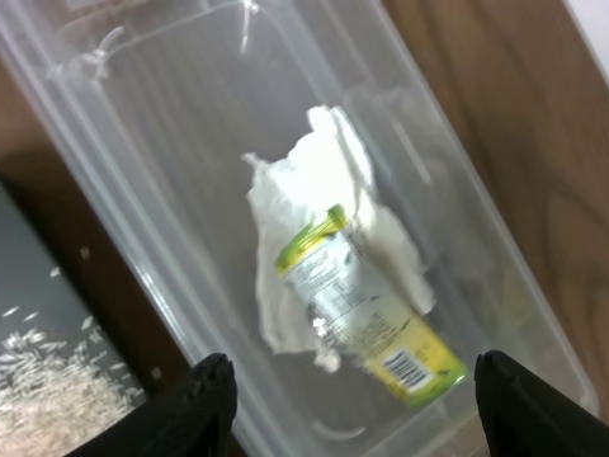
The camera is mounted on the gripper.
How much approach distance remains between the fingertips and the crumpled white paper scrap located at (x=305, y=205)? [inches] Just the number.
5.6
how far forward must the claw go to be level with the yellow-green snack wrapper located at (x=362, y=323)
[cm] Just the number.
10.8
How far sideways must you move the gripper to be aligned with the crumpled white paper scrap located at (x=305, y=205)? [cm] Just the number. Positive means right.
-2.6
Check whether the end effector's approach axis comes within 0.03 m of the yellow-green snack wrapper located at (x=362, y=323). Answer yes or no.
No
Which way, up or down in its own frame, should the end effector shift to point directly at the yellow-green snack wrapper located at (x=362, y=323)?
down
